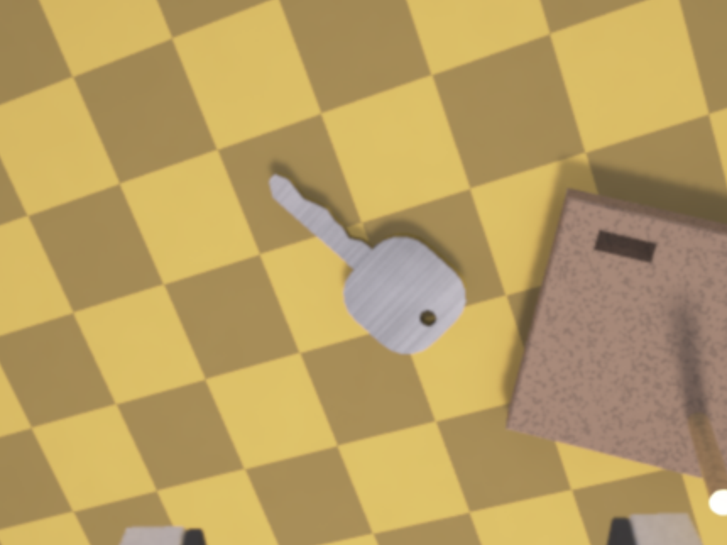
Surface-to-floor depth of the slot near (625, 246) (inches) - 0.3 inches
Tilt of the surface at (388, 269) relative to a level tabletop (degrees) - 0 deg
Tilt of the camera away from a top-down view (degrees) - 22 deg
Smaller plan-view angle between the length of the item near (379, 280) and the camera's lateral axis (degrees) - 41 deg
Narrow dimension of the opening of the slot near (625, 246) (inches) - 0.2 inches
